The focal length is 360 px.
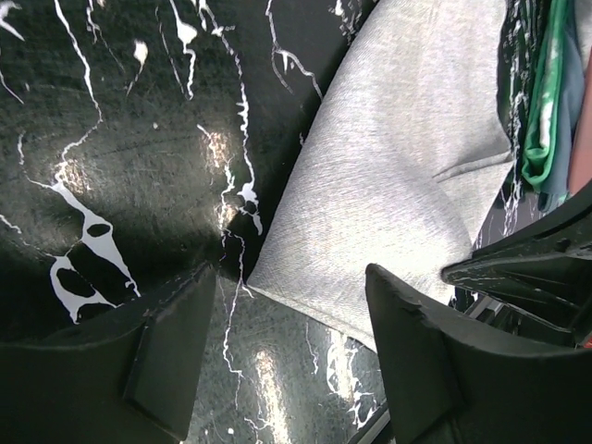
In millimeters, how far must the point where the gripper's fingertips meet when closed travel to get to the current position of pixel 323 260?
31

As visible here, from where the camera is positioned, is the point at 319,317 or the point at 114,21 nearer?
the point at 114,21

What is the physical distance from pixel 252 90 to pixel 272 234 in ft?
0.220

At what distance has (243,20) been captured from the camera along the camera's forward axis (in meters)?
0.157

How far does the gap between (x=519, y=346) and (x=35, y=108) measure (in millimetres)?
143

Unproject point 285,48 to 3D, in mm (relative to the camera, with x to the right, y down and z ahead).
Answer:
(-6, -86, 175)

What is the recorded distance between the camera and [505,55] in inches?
14.89

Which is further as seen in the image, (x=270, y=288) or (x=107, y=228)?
(x=270, y=288)

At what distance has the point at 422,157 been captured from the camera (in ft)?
0.907

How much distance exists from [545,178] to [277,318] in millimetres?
426

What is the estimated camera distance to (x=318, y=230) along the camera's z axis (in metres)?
0.174

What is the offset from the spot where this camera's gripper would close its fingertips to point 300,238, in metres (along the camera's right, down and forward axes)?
(0.003, -0.013, 0.021)

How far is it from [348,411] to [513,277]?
0.144 meters

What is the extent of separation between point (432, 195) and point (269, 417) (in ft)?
0.544

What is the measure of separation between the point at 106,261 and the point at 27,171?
0.126ft

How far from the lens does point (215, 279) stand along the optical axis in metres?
0.164

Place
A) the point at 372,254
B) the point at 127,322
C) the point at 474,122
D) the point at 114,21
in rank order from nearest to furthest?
the point at 127,322 < the point at 114,21 < the point at 372,254 < the point at 474,122

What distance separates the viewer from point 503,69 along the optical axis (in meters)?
0.379

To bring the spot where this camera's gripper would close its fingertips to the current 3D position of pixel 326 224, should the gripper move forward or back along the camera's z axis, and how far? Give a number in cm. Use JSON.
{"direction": "forward", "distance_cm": 2.7}

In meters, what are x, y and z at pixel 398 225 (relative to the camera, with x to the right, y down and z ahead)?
(0.057, 0.000, 0.205)

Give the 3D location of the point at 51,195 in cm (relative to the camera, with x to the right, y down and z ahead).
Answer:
(-8.0, -1.0, 11.6)

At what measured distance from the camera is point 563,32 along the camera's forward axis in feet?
1.410

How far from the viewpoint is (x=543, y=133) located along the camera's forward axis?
0.432m

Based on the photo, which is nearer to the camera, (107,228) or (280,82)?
(107,228)

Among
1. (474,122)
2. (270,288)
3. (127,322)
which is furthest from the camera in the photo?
(474,122)

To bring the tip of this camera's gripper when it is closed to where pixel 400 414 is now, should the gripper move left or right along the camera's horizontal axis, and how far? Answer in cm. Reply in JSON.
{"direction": "right", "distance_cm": 3.2}

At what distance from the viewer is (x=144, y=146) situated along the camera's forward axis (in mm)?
135
